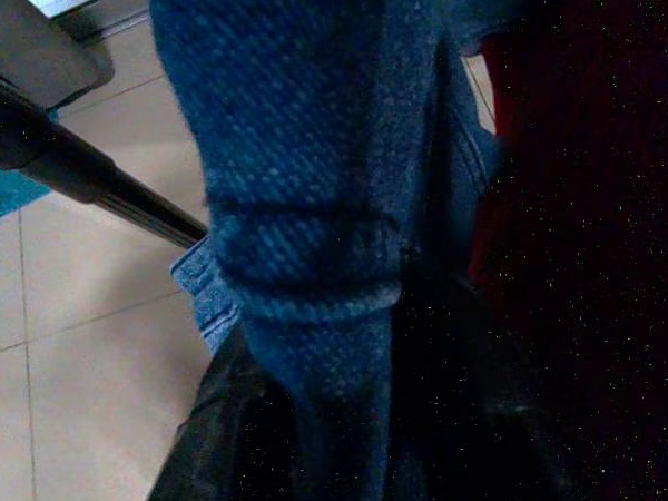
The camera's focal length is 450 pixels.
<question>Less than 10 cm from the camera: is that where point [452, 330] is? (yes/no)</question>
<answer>yes</answer>
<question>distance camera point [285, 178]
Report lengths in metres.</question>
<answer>approximately 0.057 m</answer>
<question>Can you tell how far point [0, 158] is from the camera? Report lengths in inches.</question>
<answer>approximately 7.4 in</answer>
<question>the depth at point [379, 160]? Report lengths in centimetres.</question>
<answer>approximately 6.1 cm</answer>
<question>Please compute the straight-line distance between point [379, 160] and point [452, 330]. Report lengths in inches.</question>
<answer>approximately 1.1 in</answer>
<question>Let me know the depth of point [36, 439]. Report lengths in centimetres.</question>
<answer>approximately 84.9 cm</answer>
